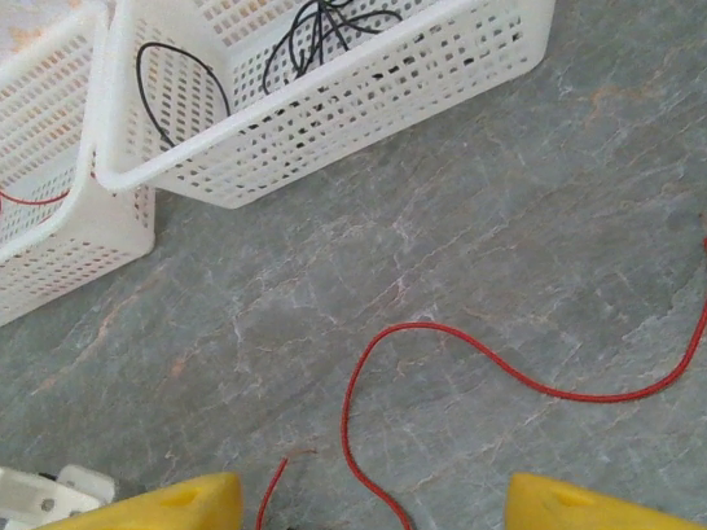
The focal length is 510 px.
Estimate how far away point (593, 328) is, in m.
0.27
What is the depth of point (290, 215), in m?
0.41
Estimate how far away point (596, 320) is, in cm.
27.5
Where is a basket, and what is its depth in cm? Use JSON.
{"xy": [26, 122], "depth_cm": 55.7}
